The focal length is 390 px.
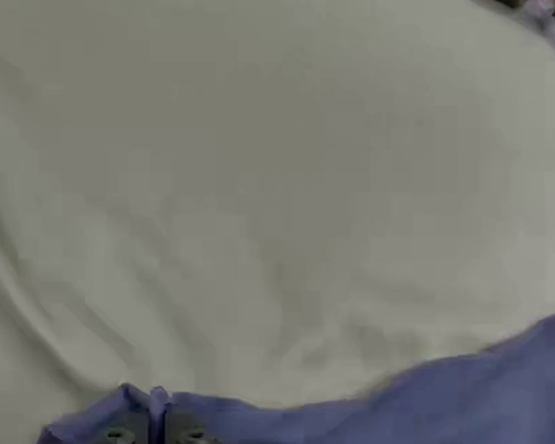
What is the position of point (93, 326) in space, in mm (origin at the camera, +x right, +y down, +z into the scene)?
(-100, 59, 194)

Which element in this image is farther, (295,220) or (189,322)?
(295,220)

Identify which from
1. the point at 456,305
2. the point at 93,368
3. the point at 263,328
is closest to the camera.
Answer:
the point at 93,368

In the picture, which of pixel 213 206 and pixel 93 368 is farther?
pixel 213 206

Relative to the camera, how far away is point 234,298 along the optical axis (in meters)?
0.25

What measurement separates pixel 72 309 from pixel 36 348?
33mm

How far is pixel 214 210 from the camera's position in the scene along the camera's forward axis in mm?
298

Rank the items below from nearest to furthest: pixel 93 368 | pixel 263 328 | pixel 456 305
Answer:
pixel 93 368, pixel 263 328, pixel 456 305

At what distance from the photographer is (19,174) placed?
0.25 meters

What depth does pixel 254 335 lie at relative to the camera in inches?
9.22

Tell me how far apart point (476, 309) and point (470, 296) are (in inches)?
0.57

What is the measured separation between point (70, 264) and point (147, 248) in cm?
5.3

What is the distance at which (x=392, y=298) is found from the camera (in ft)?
0.99

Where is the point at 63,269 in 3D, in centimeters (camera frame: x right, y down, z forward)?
(-12.9, 2.9, 21.1)

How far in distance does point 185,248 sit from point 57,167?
126 millimetres

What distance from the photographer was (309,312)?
0.860ft

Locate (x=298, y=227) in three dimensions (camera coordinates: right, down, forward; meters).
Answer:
(0.017, 0.004, 0.318)

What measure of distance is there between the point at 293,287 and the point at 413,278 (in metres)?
0.12

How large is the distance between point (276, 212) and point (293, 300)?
0.08m

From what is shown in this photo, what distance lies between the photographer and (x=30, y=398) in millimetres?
151

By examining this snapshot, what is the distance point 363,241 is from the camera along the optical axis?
33.7 centimetres

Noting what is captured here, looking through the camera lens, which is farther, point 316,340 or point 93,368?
point 316,340

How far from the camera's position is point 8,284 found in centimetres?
18.7
